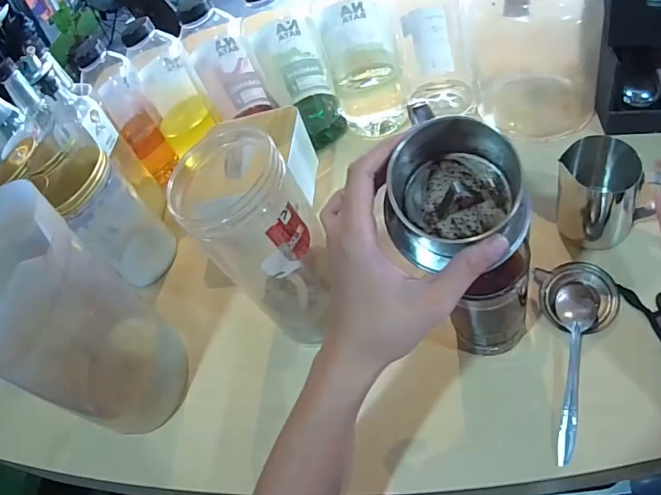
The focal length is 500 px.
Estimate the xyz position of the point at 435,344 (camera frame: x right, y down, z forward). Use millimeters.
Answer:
(93, 88, 429)

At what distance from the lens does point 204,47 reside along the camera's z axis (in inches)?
22.15

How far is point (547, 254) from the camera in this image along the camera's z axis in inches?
17.39

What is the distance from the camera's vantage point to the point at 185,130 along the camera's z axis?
63.0 cm

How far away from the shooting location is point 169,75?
60.8 centimetres

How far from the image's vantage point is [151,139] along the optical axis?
0.65 m

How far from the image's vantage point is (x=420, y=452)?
1.257 ft

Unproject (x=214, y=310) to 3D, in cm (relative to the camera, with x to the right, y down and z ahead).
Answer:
(-13.1, 6.7, 53.5)

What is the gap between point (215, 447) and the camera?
17.92 inches

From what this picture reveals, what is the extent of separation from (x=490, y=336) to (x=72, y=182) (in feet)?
1.47

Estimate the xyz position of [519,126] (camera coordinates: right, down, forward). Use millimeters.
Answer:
(219, -146, 543)

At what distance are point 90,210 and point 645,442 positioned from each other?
57.4 cm

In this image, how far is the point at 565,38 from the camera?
0.55 metres

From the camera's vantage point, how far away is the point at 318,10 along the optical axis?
519 mm
